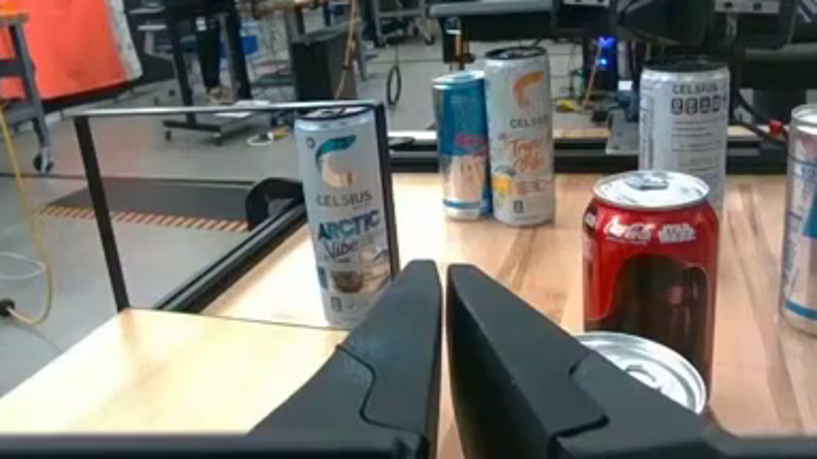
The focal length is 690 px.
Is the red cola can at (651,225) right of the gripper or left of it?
right
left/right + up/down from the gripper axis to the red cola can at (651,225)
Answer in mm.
116 millimeters to the right / 78 millimeters down
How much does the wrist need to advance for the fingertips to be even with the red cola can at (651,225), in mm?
197 millimeters
